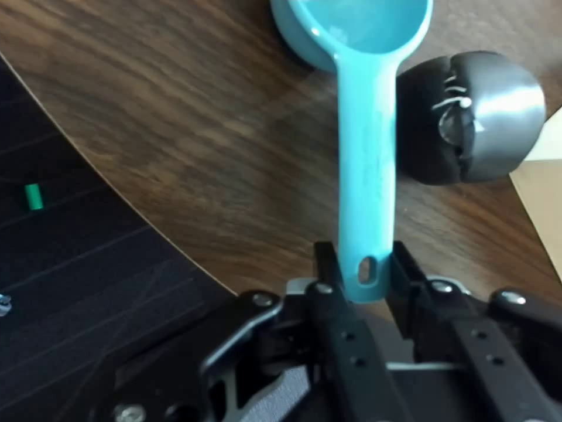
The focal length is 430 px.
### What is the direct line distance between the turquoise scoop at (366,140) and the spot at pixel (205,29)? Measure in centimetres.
Approx. 7.6 cm.

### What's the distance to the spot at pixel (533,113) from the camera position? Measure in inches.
Approx. 6.6 in.

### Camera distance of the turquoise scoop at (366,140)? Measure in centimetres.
Approx. 14.6 cm.

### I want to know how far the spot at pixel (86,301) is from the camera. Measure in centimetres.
Approx. 114.6 cm.

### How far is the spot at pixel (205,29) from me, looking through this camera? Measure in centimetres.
Approx. 16.6 cm.

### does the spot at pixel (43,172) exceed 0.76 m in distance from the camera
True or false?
True.

